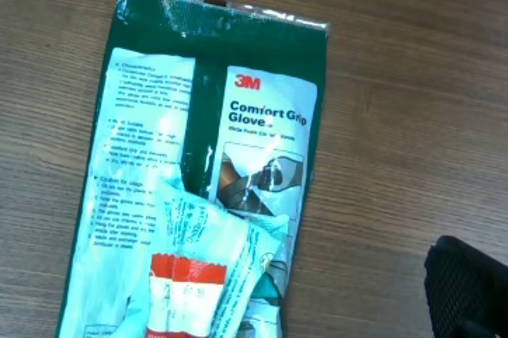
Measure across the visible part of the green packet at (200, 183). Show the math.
Actual size ≈ 12.6 cm
Opposite edges: (89, 165), (302, 201)
Size in pixels = sqrt((302 - 89)^2 + (201 - 165)^2) = 216 px
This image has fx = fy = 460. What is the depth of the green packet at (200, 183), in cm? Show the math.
Distance = focal length * actual size / size in pixels = 460 * 12.6 / 216 = 26.8 cm
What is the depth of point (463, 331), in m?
0.08
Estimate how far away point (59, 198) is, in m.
0.27
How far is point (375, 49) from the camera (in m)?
0.31
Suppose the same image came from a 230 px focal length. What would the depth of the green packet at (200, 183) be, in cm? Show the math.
Distance = focal length * actual size / size in pixels = 230 * 12.6 / 216 = 13.4 cm
